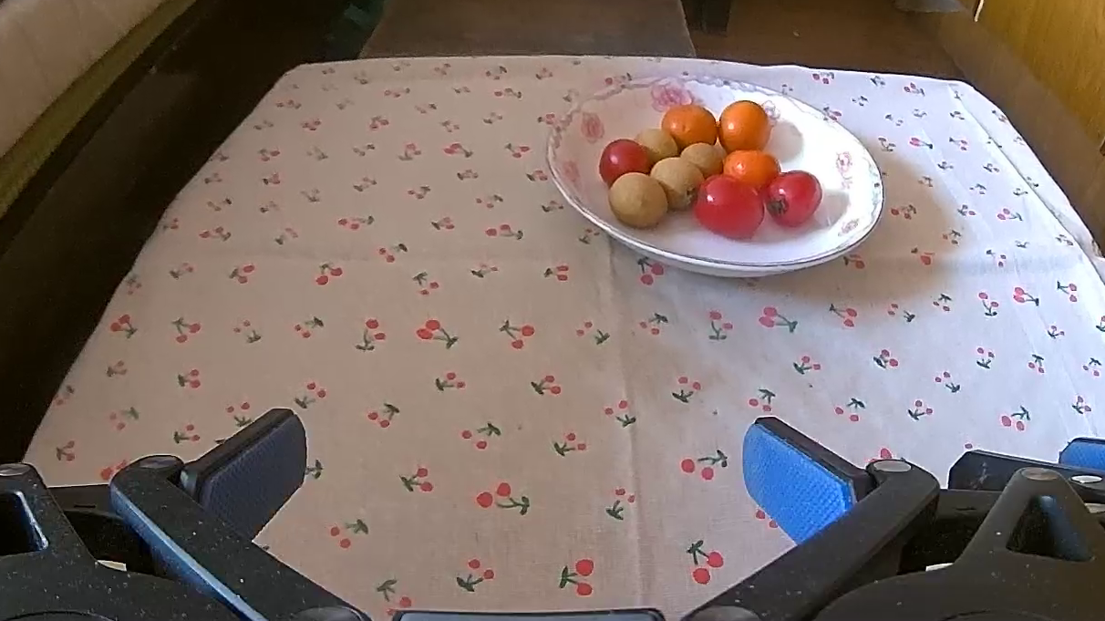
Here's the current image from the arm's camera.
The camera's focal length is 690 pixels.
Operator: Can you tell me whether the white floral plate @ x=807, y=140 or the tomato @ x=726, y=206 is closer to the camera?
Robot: tomato
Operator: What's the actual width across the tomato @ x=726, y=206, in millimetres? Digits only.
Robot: 35
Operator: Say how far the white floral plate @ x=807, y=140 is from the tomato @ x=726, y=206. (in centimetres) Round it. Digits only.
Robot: 10
